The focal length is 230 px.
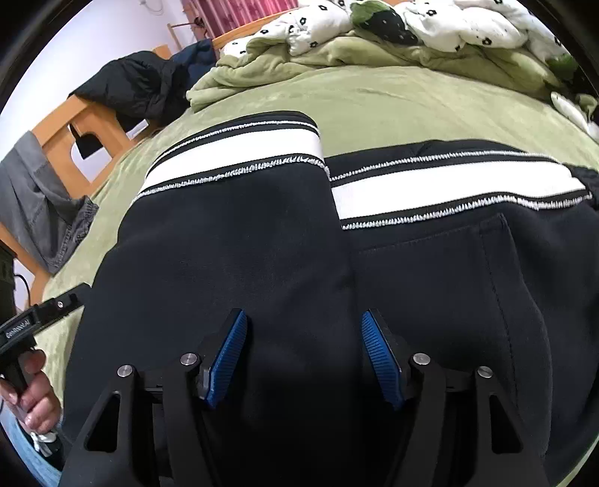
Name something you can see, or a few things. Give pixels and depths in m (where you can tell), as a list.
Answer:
- pants (317, 263): 0.112 m
- dark jacket (139, 89): 0.512 m
- grey garment (42, 216)

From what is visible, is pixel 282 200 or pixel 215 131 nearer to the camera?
pixel 282 200

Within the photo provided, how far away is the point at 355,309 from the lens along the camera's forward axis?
0.341 feet

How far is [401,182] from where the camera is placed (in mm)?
125

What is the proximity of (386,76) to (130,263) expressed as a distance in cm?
52.0

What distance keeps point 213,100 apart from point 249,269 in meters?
0.76

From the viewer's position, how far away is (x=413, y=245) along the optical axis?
0.357 feet

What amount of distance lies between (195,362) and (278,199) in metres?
0.10

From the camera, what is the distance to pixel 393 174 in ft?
0.42

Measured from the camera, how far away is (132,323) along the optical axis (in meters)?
0.11

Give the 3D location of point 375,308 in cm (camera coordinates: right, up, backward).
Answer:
(3.3, -2.5, -10.2)

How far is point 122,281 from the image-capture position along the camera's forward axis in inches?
4.96

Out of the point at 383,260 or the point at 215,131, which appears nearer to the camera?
the point at 383,260

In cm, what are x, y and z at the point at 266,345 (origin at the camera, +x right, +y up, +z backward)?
(-1.7, -4.0, -9.7)

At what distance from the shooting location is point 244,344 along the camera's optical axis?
98 mm

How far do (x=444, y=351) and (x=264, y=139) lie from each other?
16.6 cm

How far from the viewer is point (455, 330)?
3.35 inches

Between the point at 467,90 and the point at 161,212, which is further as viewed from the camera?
the point at 467,90
